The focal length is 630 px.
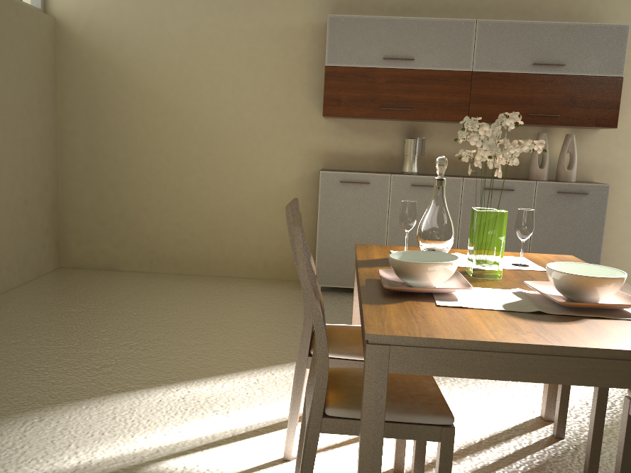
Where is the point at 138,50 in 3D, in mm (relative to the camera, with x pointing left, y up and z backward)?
(1532, 1604, -5415)

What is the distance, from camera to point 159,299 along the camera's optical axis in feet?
15.8

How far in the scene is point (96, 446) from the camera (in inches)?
99.2

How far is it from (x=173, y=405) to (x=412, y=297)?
1.49 m

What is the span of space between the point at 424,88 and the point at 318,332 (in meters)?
3.60

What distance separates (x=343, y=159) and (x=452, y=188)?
3.18ft

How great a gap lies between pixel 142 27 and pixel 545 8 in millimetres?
3370

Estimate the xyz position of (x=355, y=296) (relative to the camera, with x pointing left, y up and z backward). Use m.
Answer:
(-0.19, -0.28, -2.94)

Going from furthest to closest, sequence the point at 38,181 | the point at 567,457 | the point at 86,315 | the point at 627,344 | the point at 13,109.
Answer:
the point at 38,181
the point at 13,109
the point at 86,315
the point at 567,457
the point at 627,344

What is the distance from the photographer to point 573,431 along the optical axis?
9.51 feet

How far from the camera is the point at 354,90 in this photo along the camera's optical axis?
505cm

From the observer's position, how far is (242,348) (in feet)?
12.4

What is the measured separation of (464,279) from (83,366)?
2.24 meters

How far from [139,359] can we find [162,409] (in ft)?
2.29

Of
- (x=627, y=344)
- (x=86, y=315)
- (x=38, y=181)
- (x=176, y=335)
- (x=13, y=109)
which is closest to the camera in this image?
(x=627, y=344)

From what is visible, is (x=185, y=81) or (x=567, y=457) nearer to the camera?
(x=567, y=457)

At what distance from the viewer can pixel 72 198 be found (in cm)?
563

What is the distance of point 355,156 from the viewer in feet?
17.9

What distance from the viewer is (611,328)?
5.70 feet

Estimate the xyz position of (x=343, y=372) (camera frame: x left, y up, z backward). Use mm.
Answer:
(-95, -468, -2159)

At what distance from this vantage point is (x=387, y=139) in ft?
17.8

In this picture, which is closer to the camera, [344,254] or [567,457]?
[567,457]

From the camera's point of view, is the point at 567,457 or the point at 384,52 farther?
the point at 384,52
